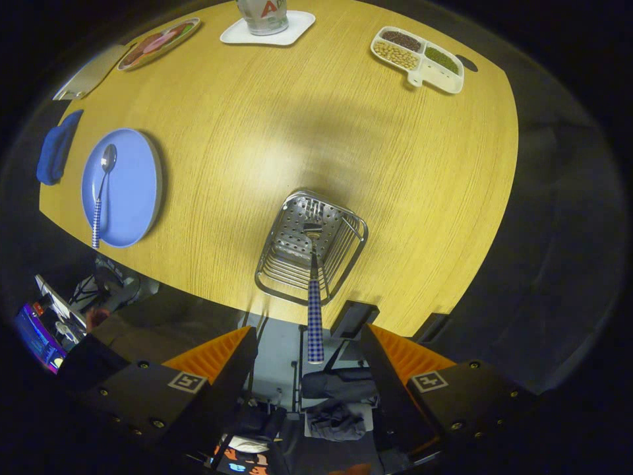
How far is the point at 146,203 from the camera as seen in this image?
0.806 ft

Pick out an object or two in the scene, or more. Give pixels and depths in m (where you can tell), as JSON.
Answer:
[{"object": "blue cloth", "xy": [56, 156]}, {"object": "blue plate", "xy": [134, 187], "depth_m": 0.236}, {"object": "wire cutlery holder", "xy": [292, 239]}, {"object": "white tray", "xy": [292, 31]}, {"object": "spoon", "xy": [102, 190]}, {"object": "fork", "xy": [315, 309]}]

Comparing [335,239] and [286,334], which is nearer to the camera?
[335,239]

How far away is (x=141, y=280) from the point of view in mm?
984

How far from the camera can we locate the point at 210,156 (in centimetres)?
24.3

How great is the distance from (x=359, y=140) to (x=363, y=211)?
108 mm

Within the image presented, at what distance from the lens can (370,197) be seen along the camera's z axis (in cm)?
27.6

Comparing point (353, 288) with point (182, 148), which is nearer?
point (182, 148)

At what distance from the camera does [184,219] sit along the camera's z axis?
0.269 metres

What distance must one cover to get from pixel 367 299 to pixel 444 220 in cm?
19.0

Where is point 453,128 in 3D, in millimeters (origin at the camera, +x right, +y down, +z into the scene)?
(212, -196, 242)

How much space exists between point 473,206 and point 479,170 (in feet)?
0.234

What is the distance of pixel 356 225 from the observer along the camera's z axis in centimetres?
28.0

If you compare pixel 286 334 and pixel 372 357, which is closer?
pixel 372 357

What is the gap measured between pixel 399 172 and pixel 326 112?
0.132 meters

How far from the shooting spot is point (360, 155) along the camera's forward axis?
256 millimetres

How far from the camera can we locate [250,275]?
1.002ft

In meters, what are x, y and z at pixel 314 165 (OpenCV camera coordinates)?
(-0.002, -0.103, 0.258)
